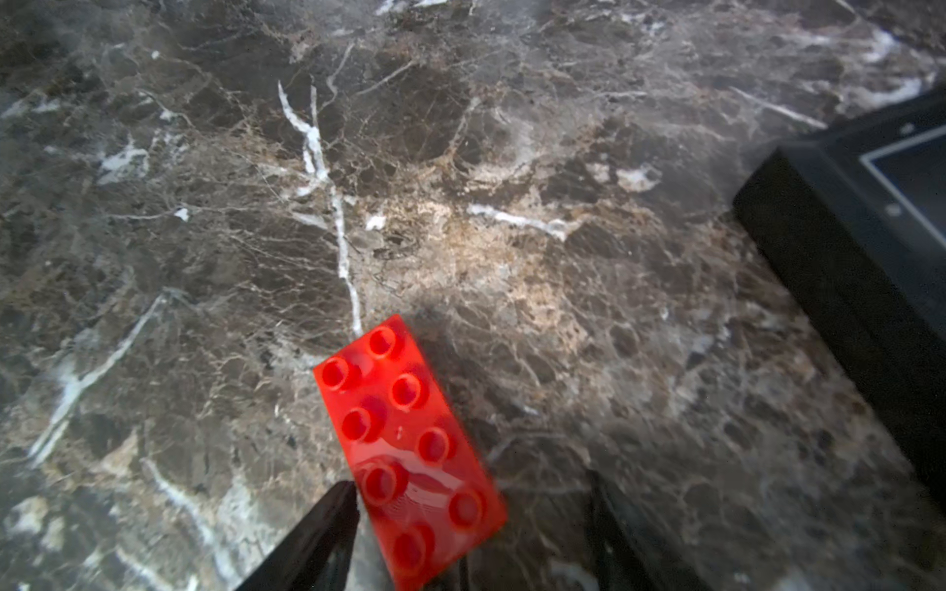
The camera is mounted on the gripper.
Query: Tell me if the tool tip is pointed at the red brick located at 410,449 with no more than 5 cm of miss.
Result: Yep
